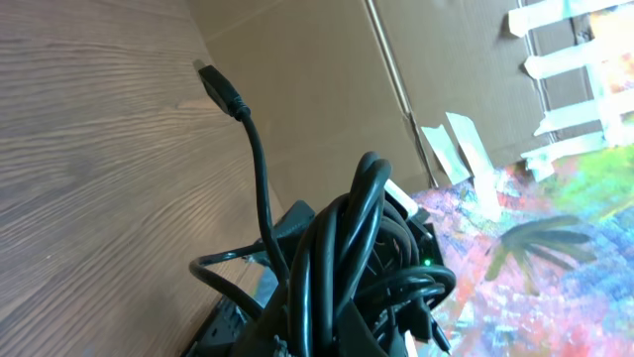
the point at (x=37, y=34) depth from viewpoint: 43.7 cm
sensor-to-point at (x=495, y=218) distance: 90.0 cm
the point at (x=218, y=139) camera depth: 77.8 cm
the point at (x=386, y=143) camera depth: 87.5 cm
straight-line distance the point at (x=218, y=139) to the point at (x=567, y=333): 116.2 cm
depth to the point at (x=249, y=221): 78.8 cm
